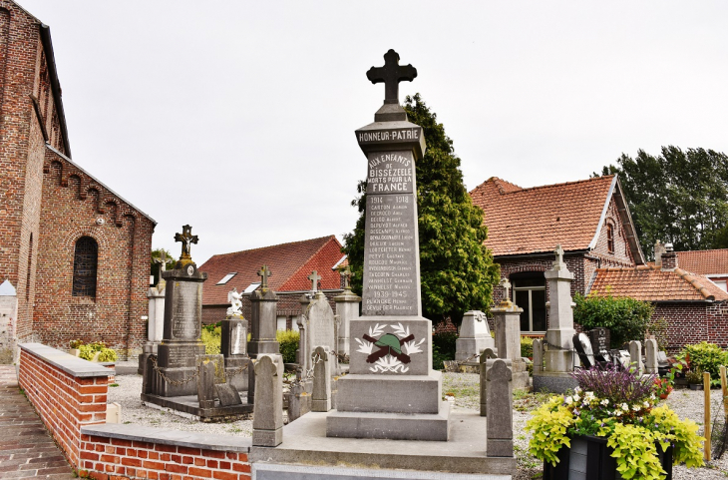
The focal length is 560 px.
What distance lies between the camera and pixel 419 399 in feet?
18.9

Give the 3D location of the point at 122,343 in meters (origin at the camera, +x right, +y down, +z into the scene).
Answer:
(-8.23, 3.53, 19.06)

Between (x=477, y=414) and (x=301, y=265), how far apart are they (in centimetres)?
2444

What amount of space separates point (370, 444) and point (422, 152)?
3420mm

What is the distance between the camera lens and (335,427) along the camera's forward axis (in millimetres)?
5672

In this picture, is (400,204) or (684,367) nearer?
(400,204)

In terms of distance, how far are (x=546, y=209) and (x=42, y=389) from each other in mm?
19791

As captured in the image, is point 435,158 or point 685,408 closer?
point 685,408

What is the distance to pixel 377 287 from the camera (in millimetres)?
6309

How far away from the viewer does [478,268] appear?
63.6 feet

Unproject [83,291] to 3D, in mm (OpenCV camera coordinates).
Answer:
(-9462, 1748, 18891)

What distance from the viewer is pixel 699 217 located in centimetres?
4206

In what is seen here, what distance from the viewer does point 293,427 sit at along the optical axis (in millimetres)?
6094

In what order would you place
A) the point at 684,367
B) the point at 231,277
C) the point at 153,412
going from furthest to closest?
the point at 231,277
the point at 684,367
the point at 153,412

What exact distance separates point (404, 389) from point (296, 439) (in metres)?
1.19

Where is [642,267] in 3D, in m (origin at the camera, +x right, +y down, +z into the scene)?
(9.98, 1.00, 20.06)

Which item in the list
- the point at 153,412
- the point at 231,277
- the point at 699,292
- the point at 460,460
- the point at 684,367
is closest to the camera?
the point at 460,460

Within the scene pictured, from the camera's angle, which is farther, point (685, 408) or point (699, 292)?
point (699, 292)

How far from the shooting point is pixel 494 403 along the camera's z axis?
4.74 metres

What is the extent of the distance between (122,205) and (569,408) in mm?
18119

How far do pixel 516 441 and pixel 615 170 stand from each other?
1737 inches

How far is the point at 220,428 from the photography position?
866 centimetres

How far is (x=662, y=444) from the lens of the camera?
4.34 m
